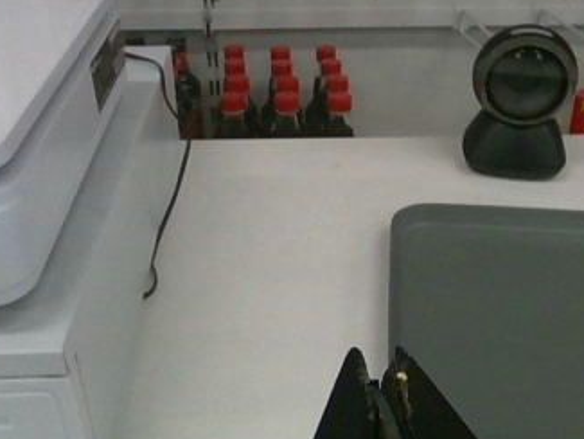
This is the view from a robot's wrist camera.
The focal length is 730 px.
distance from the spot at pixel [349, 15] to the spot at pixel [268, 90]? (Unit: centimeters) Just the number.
17.8
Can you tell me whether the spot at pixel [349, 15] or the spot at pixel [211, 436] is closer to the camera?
spot at pixel [211, 436]
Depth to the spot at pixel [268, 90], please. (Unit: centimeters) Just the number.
107.2
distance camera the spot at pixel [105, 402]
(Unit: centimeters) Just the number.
38.0
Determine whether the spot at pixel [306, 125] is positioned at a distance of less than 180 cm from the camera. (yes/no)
yes
